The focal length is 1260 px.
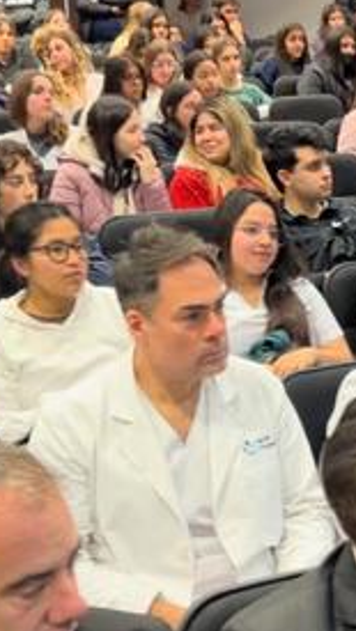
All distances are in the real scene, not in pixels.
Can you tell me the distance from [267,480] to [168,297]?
1.25ft

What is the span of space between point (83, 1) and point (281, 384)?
9.53 m

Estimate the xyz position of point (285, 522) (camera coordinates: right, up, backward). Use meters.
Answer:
(0.20, -0.39, -2.32)

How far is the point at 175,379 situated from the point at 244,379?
138mm

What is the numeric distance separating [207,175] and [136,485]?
2.81m

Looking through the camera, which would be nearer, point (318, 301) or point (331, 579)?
point (331, 579)

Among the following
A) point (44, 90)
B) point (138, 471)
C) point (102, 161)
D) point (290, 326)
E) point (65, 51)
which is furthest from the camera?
point (65, 51)

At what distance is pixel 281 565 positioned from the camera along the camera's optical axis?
227cm

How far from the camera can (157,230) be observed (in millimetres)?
2420

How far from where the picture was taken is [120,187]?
496 centimetres

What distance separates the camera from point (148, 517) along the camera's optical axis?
222cm

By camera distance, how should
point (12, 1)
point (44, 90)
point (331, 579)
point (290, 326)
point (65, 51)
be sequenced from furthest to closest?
point (12, 1) → point (65, 51) → point (44, 90) → point (290, 326) → point (331, 579)

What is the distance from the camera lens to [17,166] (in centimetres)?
392

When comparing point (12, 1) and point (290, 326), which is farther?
point (12, 1)

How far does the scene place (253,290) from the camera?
340cm

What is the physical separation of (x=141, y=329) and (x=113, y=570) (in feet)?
1.44

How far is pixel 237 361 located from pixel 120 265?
0.29 metres

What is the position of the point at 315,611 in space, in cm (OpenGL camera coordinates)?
(16, -35, -144)

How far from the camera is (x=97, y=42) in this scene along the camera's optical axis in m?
11.7

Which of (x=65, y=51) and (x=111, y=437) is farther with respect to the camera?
(x=65, y=51)

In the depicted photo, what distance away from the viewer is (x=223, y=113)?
494 centimetres

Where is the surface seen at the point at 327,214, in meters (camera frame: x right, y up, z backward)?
(0.50, 0.34, -4.22)

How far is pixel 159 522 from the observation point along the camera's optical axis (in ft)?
7.27
